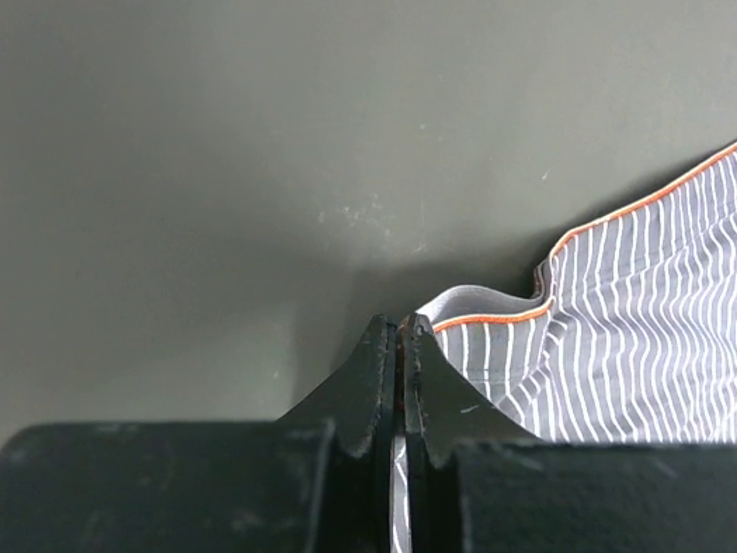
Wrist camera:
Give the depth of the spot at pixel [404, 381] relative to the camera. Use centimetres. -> About 10 centimeters
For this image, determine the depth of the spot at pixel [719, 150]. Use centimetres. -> About 22 centimeters
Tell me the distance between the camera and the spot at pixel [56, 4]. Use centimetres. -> About 12 centimeters
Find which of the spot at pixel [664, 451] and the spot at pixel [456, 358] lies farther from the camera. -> The spot at pixel [456, 358]
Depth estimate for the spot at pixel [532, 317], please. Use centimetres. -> About 16 centimeters
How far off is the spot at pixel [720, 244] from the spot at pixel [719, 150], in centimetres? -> About 4 centimeters
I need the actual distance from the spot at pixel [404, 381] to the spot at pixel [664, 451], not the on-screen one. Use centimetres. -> About 7 centimeters
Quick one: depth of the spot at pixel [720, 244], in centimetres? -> About 22 centimeters
